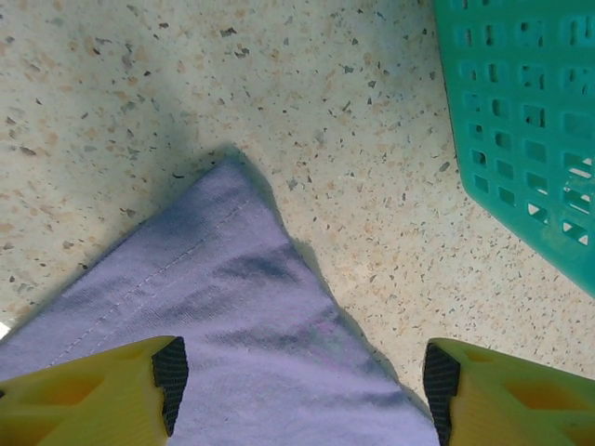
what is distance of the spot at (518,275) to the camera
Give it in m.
approx. 0.202 m

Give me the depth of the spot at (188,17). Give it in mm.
approx. 100 mm

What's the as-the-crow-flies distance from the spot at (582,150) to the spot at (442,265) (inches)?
approx. 3.7 in

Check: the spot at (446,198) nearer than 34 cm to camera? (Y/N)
Y

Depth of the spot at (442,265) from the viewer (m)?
approx. 0.175 m

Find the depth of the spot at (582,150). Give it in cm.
approx. 8.9 cm

